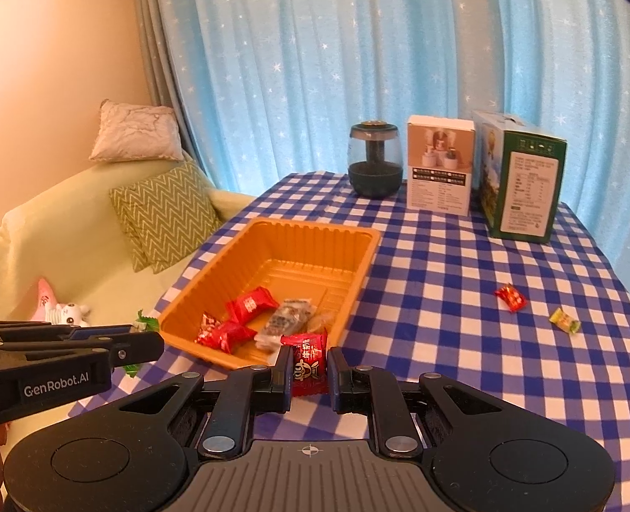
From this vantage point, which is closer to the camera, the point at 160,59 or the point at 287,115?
the point at 287,115

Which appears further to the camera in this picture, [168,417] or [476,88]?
[476,88]

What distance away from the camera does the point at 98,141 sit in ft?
3.53

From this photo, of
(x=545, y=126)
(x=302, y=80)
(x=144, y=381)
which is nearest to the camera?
(x=144, y=381)

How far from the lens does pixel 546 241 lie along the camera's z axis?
0.48m

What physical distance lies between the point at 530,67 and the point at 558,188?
0.42 m

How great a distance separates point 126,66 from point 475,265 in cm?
179.7

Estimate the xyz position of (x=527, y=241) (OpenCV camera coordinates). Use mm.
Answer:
(400, -35, 491)

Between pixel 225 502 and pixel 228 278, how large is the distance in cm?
41.9

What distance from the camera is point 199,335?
369 millimetres

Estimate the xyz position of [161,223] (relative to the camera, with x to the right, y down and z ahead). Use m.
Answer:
(-0.621, -0.141, 1.157)

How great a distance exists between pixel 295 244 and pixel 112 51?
1600 millimetres

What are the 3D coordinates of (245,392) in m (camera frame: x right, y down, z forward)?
(-0.019, 0.036, 0.077)

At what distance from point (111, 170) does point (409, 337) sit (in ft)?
4.37

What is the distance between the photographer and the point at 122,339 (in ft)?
0.47

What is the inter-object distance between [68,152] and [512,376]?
68.35 inches

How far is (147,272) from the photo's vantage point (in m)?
1.16

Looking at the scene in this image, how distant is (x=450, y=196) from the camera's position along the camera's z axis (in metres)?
0.59

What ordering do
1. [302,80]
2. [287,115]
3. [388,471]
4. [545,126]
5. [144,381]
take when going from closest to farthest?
[388,471] → [144,381] → [545,126] → [302,80] → [287,115]

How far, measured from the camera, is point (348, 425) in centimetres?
27.5

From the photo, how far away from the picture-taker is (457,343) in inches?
13.41

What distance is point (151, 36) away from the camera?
1137 millimetres
